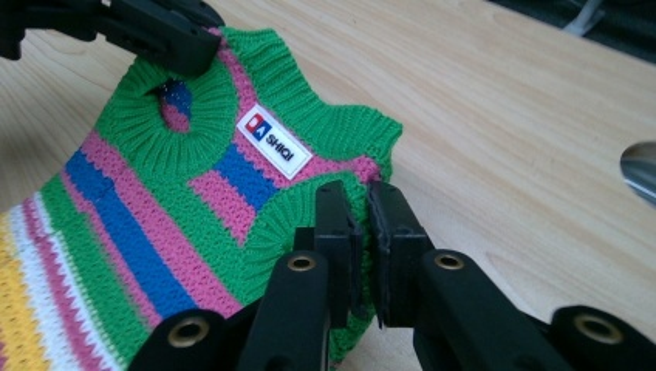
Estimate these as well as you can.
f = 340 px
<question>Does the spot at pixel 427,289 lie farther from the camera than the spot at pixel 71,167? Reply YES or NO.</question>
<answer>NO</answer>
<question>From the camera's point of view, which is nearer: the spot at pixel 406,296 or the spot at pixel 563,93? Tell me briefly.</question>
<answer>the spot at pixel 406,296</answer>
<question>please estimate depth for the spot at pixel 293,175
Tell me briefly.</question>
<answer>Estimated at 0.127 meters.</answer>
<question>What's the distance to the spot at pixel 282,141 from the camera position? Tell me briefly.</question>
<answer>It's roughly 0.135 meters from the lens.</answer>
